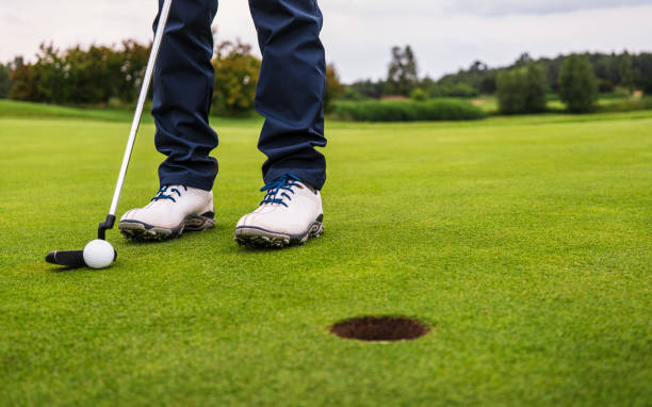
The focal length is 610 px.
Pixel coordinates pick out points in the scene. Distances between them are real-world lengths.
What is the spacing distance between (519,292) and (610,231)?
0.87 m

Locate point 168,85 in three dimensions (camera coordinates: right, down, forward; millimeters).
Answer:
(-656, -491, 2531)

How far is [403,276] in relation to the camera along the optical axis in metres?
1.51

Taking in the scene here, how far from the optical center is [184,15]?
2.47 m

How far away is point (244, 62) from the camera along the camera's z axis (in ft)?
142

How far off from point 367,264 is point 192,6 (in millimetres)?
1432

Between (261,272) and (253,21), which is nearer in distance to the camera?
(261,272)

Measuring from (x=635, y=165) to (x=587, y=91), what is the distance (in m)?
42.8

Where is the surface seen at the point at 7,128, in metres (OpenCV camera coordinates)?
(-7.18, -1.70, 13.70)

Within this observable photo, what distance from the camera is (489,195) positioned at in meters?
3.06

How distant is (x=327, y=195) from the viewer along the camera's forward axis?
3447 millimetres

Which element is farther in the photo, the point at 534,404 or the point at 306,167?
the point at 306,167

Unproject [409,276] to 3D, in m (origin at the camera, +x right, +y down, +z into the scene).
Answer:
(0.21, 0.18, 1.51)

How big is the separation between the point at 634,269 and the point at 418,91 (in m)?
58.7

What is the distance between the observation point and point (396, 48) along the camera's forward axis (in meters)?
73.2

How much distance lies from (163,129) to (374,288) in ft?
4.83

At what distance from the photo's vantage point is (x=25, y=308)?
1.35 m

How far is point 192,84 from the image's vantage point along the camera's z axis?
256cm

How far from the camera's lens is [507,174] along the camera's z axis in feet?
13.5

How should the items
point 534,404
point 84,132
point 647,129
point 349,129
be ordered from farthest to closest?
point 349,129 > point 84,132 > point 647,129 > point 534,404

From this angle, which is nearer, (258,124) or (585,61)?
(258,124)

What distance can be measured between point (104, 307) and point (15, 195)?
2.80m

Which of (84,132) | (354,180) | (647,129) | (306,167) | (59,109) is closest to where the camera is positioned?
(306,167)
